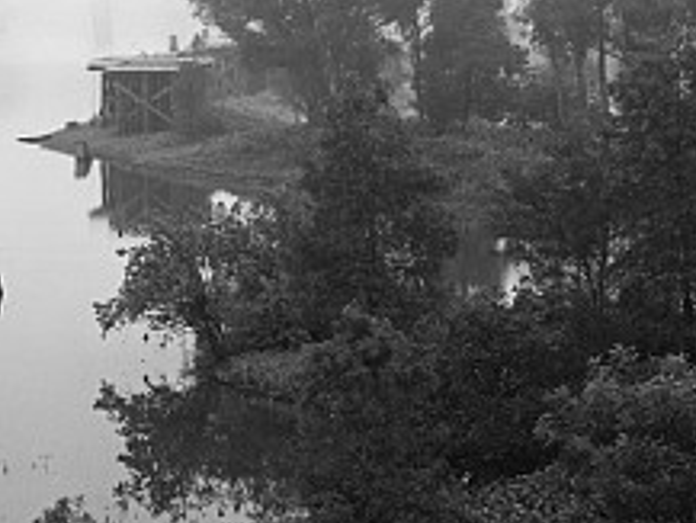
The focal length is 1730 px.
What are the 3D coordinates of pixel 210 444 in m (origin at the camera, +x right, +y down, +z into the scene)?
(-2.22, 2.92, 27.68)

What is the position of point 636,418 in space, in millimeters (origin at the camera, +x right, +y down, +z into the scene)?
(2760, 1504, 16836)

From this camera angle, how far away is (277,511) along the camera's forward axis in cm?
2407

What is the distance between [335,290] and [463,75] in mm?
31583

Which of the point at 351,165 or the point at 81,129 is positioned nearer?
the point at 351,165

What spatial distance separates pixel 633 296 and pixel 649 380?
7116 millimetres

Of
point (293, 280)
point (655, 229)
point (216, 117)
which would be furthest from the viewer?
point (216, 117)

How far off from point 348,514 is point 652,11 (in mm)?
41200

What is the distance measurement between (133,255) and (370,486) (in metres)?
16.8

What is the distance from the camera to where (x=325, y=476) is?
1750cm

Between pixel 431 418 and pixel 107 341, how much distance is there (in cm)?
1469

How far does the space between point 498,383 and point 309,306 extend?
5.44 metres

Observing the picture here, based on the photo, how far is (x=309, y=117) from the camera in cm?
6383

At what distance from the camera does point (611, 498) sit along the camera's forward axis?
16.8 metres

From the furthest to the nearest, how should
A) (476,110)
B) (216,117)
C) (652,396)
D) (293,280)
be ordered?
(216,117) > (476,110) > (293,280) > (652,396)

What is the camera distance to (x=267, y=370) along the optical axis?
102 feet

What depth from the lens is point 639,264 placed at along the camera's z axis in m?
24.7

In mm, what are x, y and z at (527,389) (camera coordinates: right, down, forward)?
(2508, 1797, 24547)

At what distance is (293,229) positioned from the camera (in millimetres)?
29627

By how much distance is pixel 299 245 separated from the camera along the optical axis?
29.2m

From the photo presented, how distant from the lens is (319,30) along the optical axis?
60.7 metres

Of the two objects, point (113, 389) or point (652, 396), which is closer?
point (652, 396)

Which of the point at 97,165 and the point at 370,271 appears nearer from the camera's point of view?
the point at 370,271
